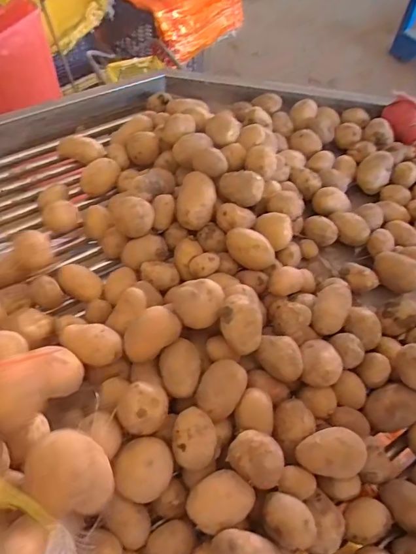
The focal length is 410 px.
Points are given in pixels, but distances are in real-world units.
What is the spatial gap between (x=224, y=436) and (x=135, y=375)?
0.462 feet

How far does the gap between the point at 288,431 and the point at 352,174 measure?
1.832 ft

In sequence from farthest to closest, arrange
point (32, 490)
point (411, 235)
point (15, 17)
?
point (15, 17)
point (411, 235)
point (32, 490)

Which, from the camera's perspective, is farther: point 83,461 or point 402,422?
point 402,422

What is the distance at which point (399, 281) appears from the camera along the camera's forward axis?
711 mm

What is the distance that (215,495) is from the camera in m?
0.45

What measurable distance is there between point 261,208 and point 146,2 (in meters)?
1.48

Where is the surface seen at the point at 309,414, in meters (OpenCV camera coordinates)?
(0.128, 0.175, 0.523)

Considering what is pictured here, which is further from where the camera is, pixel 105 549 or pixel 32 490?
pixel 105 549

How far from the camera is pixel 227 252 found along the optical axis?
671 mm

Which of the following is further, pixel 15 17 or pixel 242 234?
pixel 15 17

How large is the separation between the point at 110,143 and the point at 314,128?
1.410 ft

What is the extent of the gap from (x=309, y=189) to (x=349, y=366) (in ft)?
1.19

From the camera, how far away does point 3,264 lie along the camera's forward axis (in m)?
0.61

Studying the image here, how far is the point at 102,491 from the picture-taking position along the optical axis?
418 millimetres

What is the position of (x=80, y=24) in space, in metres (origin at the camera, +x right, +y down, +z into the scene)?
(-0.524, -1.041, 1.694)

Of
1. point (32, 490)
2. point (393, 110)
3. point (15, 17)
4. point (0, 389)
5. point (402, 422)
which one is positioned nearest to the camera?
point (32, 490)

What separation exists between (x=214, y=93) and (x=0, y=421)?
81.3 cm

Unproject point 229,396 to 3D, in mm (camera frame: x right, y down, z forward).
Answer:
(26, 144, 495)

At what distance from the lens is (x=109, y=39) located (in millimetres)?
2001

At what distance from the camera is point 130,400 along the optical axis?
47.1 centimetres

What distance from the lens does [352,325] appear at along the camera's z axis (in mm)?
621

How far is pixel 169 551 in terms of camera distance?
0.46 meters
